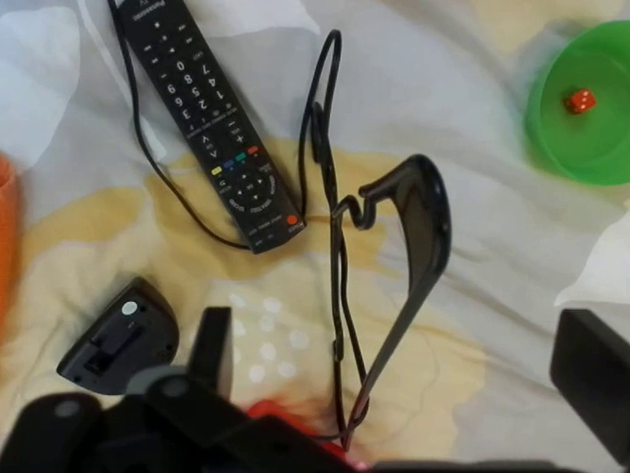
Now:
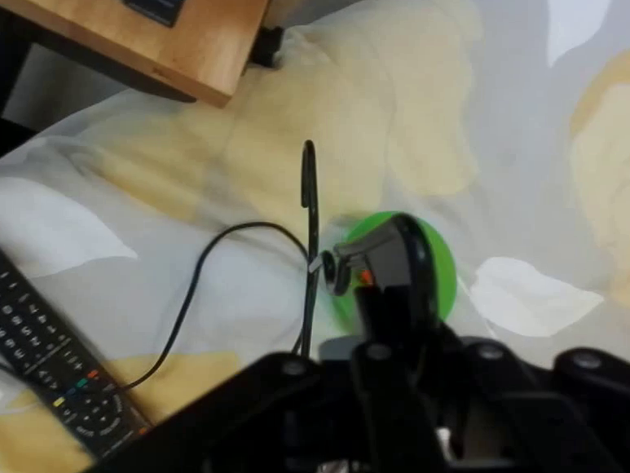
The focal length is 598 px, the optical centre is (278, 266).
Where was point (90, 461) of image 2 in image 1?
[237, 235]
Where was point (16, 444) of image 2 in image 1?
[174, 203]
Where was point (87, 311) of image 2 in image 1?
[257, 83]
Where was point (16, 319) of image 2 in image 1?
[188, 77]
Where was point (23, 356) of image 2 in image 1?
[189, 118]
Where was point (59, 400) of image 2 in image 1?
[216, 169]
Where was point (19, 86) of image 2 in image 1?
out of view
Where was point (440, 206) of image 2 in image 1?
out of view
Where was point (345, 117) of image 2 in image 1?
out of view
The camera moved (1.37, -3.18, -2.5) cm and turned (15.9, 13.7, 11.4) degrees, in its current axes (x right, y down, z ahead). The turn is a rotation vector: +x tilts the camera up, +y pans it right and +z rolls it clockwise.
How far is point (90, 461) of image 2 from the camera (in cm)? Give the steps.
Same point in image 1: (237, 235)
Lens distortion: small
With the camera's turn undone = (237, 235) rotated by (-15.9, -13.7, -11.4) degrees = (96, 430)
Shift in y = 430 - 461 = -31 px
Pixels from centre = 430 - 266 = 164 px
Depth = (focal length * move down - pixels from centre * move ahead) / shift = (598 * (-3.18) - 164 * (-2.5)) / (-31) = (-1901.64 - (-410)) / (-31) = -1491.64 / (-31) = 48.1 cm
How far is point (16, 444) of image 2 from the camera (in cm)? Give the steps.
Same point in image 1: (174, 203)
Lens distortion: small
With the camera's turn undone = (174, 203) rotated by (-15.9, -13.7, -11.4) degrees = (20, 411)
Shift in y = 411 - 444 = -33 px
Pixels from centre = 411 - 266 = 145 px
Depth = (focal length * move down - pixels from centre * move ahead) / shift = (598 * (-3.18) - 145 * (-2.5)) / (-33) = (-1901.64 - (-362.5)) / (-33) = -1539.14 / (-33) = 46.6 cm
